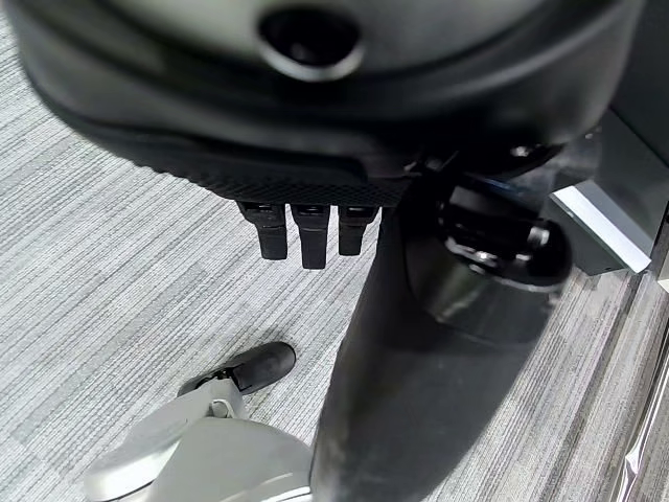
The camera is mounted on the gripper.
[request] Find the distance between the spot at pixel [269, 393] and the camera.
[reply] 55.9cm.
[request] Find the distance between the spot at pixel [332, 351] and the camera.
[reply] 60.6cm.
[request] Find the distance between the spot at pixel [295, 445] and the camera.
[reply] 14.1cm.
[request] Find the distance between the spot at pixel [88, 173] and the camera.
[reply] 55.2cm.
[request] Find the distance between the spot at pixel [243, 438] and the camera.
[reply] 16.0cm.
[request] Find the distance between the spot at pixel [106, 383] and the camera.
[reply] 49.5cm.
